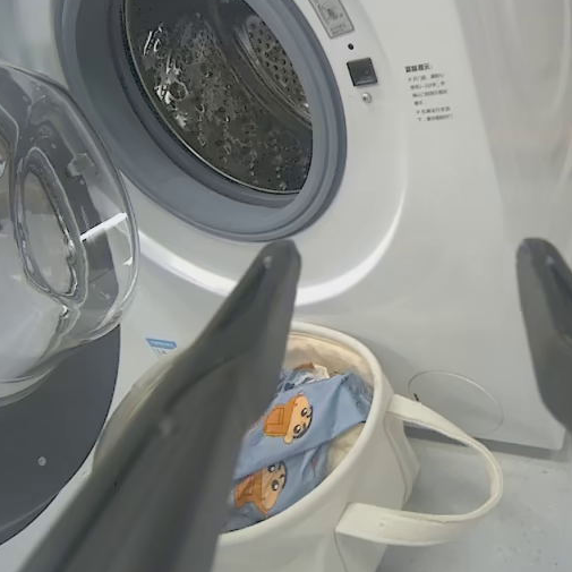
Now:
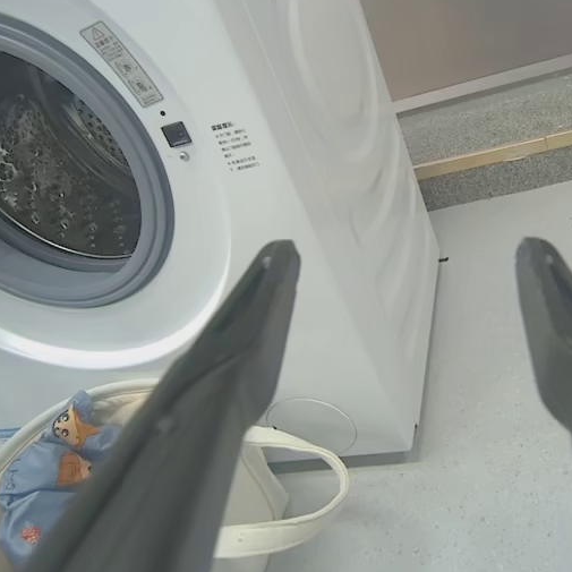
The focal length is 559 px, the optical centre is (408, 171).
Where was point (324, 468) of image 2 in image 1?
[464, 448]
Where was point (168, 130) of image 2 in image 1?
[353, 67]
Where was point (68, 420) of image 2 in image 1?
hidden
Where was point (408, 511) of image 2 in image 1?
[553, 515]
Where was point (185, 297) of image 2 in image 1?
[346, 245]
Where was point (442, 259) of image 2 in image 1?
out of view
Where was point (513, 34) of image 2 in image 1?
out of view
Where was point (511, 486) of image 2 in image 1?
out of view
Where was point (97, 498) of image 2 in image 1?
on the gripper
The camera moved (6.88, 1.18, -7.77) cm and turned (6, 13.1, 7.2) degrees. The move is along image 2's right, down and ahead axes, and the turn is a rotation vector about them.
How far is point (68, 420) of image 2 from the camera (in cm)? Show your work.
Same point in image 1: hidden, so can't triangulate
Depth ≈ 61.6 cm
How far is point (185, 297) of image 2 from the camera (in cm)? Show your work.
Same point in image 1: (346, 245)
Lens distortion: small
Corrected for the turn = (346, 245) rotated by (-6, -13.1, -7.2) degrees = (223, 328)
Disparity in x = 223 - 185 = 38 px
Pixels from centre = 223 - 408 = -185 px
Depth = (focal length × move right - pixels from centre × move ahead) / disparity = (559 × 6.88 - (-185) × (-7.77)) / 38 = (3845.92 - 1437.45) / 38 = 2408.47 / 38 = 63.4 cm
